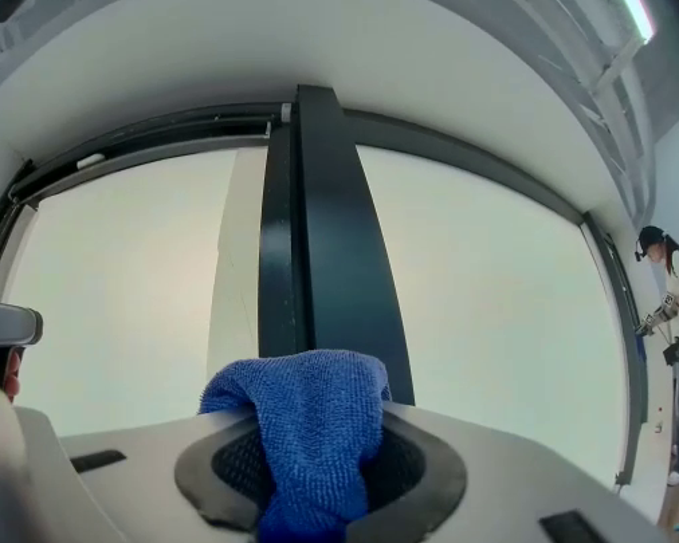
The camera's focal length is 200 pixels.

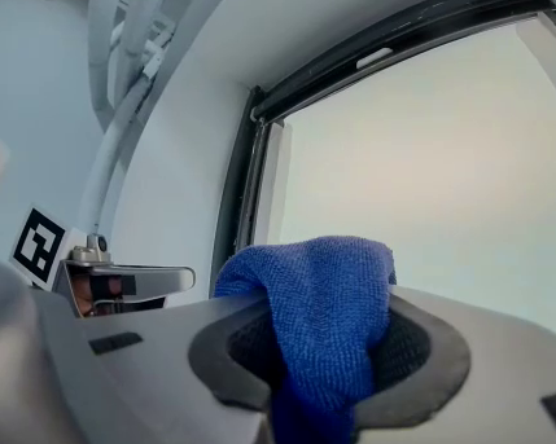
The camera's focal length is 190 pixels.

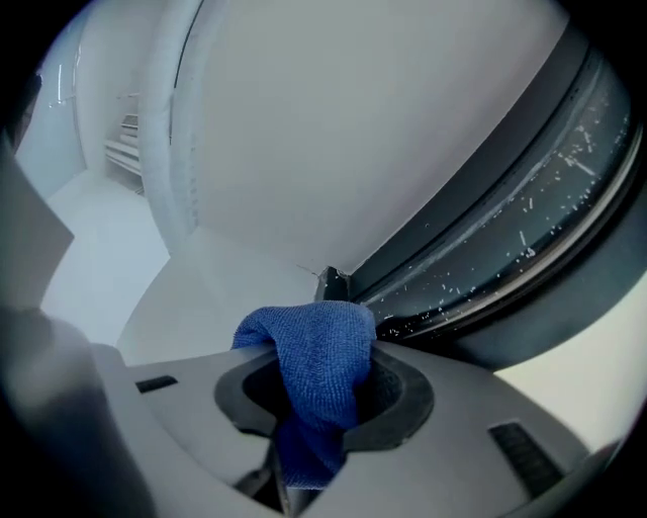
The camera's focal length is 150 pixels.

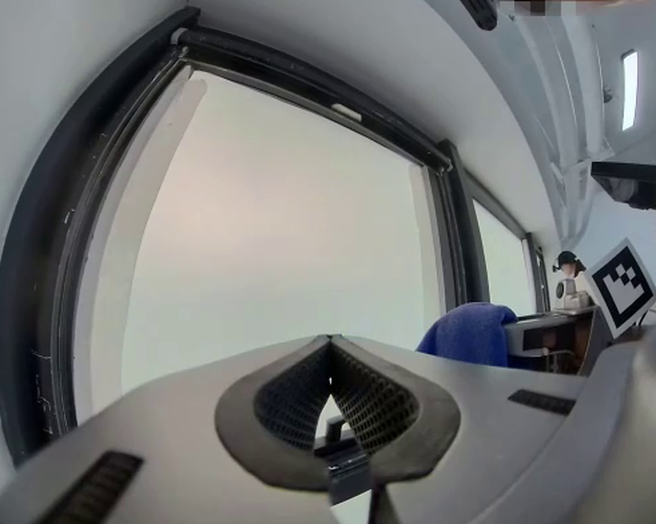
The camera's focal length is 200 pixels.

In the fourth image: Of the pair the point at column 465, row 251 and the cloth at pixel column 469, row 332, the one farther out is the point at column 465, row 251.
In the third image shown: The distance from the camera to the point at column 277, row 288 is 25.3 centimeters.
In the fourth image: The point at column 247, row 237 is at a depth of 32.8 centimeters.
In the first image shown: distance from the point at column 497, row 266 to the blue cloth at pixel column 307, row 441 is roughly 51.6 centimeters
